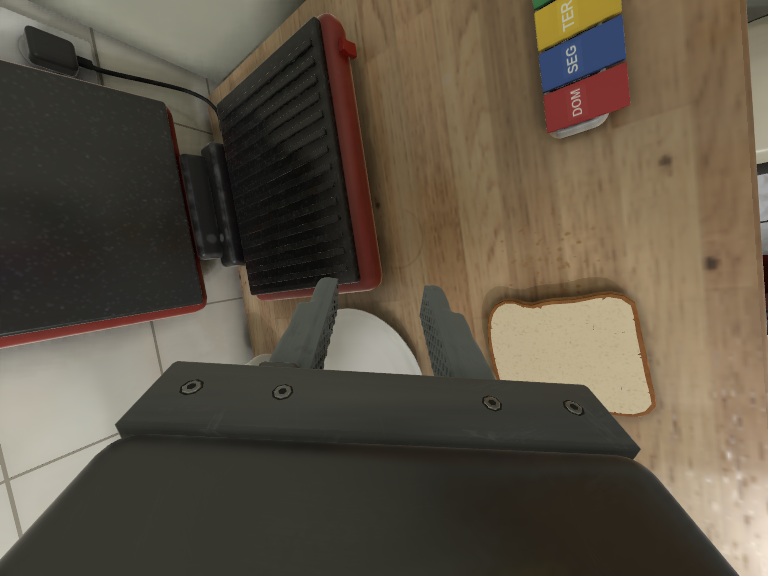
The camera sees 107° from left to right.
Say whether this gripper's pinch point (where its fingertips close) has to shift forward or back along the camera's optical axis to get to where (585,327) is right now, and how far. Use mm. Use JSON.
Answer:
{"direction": "forward", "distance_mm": 71}

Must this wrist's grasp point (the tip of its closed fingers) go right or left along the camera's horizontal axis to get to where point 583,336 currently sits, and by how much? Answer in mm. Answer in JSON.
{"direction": "right", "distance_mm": 166}

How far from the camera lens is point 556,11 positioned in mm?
207

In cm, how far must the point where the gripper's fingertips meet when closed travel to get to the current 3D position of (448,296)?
16.3

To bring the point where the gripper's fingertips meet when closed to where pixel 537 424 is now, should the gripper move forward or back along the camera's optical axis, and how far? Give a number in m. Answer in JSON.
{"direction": "back", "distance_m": 0.098}

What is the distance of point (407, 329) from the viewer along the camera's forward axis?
1.133 ft

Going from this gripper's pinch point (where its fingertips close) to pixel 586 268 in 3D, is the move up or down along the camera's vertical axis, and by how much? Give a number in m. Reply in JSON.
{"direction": "up", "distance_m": 0.021}

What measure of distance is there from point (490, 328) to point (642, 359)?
111mm

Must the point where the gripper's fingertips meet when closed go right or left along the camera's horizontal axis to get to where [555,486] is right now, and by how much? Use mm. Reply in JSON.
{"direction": "right", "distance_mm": 34}

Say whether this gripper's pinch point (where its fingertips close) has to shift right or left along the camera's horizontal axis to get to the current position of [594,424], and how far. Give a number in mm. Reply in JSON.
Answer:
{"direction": "right", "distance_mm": 51}

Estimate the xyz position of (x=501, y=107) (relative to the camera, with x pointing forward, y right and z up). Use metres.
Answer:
(0.258, 0.105, 0.162)

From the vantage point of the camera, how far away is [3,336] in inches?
11.04

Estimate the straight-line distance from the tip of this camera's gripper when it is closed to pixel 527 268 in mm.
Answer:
169

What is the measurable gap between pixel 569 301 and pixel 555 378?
7.0 cm

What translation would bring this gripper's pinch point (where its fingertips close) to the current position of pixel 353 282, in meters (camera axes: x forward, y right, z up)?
(0.149, -0.031, 0.011)

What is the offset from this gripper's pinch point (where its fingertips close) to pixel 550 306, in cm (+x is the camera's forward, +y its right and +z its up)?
(8.3, 14.5, -1.1)

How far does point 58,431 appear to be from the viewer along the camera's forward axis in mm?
341

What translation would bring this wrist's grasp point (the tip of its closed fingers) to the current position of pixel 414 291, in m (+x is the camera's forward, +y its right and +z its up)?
(0.169, 0.037, 0.001)

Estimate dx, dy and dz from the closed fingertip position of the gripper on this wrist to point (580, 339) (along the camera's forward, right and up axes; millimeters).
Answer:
(74, 165, -37)

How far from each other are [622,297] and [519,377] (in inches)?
4.19
